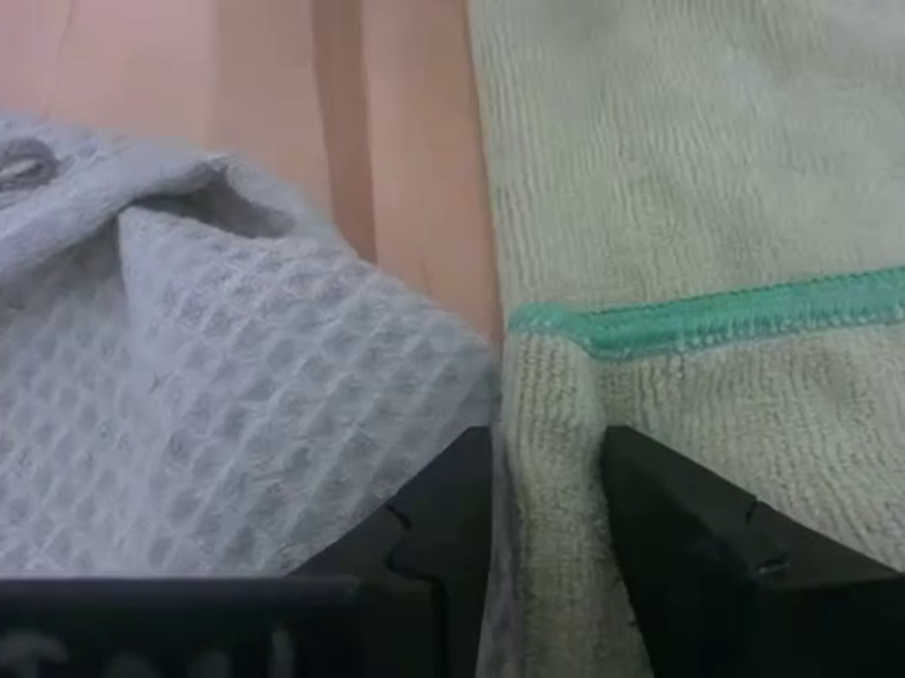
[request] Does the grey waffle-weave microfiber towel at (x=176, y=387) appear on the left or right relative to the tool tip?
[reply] Left.
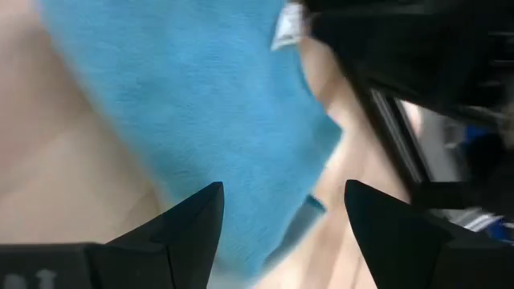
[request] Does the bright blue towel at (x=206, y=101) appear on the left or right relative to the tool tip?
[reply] Left.
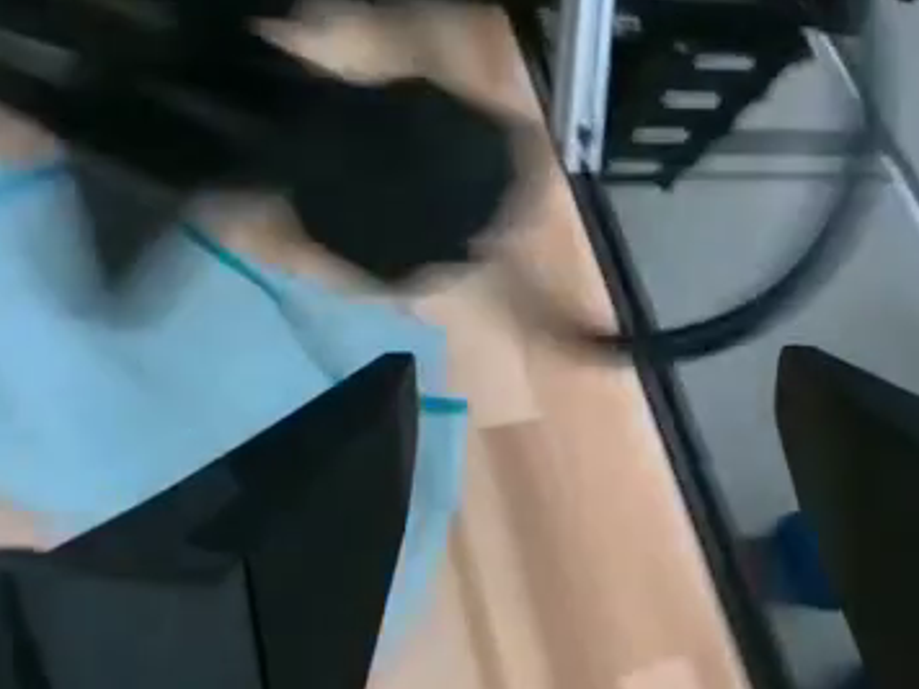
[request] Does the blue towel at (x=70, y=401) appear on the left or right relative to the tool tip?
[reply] Left.
